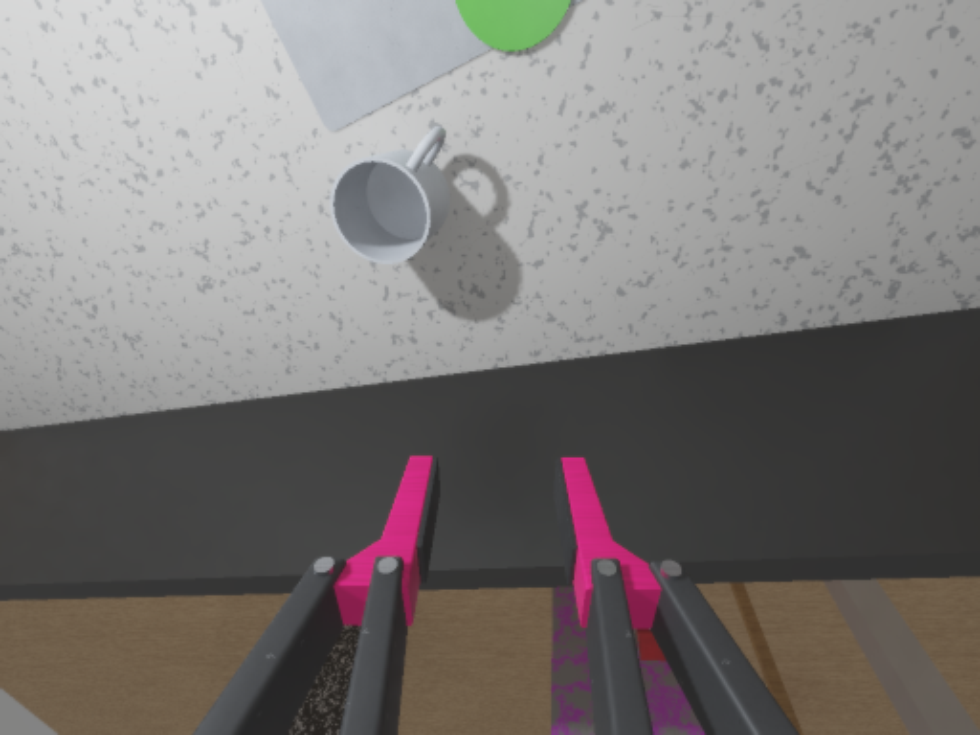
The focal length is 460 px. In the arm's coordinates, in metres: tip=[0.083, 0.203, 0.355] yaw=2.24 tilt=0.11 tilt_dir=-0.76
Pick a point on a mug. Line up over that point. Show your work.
Mug: at (391, 201)
Spot straight below the gripper: (536, 230)
Offset right in the image: about -0.146 m
Offset up in the image: about 0.025 m
Image right, in the arm's axes = (cos(yaw), sin(yaw)) = (cos(2.24), sin(2.24)) = (-0.620, 0.784)
Image up, in the arm's axes = (-sin(yaw), cos(yaw)) = (-0.784, -0.620)
Move = offset right * image right + offset up * image up = -0.146 * (-0.620, 0.784) + 0.025 * (-0.784, -0.620) = (0.071, -0.130) m
Target = tip + move = (0.083, 0.203) + (0.071, -0.130) = (0.154, 0.073) m
Distance to move = sqrt(0.071^2 + (-0.130)^2) = 0.148 m
Lined up before moving (within 0.02 m)? 0.148 >= 0.02, so no
